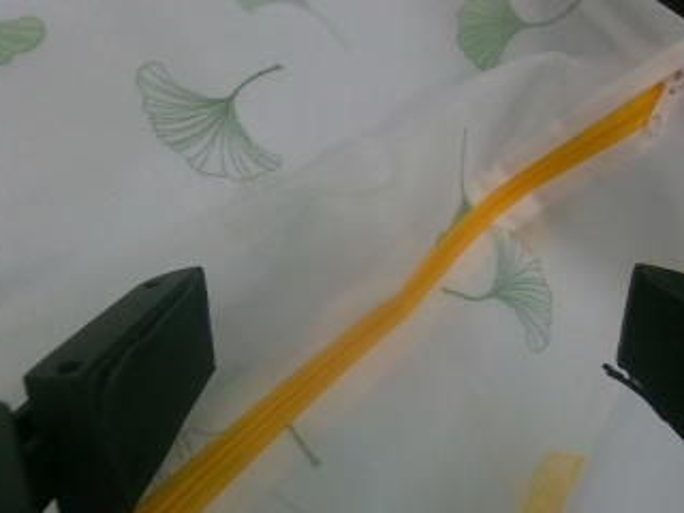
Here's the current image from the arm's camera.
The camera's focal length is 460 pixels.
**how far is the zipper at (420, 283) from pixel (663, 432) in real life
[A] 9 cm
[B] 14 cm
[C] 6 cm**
B

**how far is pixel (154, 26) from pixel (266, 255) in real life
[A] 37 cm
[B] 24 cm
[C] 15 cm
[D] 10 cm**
D

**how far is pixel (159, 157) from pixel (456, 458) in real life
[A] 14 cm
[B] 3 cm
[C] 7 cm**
A

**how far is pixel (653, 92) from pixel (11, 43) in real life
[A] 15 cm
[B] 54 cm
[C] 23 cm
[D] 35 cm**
C

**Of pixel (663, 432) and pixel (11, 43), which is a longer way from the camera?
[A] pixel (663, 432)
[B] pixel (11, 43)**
A

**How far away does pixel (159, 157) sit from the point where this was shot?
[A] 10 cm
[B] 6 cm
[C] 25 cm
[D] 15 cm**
D

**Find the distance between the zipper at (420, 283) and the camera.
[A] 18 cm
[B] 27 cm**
A

